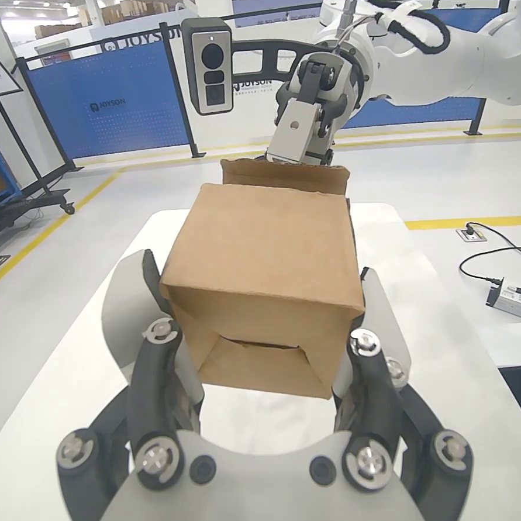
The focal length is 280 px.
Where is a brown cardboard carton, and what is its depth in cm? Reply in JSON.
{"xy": [261, 283], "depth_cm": 10.3}
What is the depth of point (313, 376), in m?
0.132
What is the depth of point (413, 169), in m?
2.232
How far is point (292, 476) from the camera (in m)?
0.057
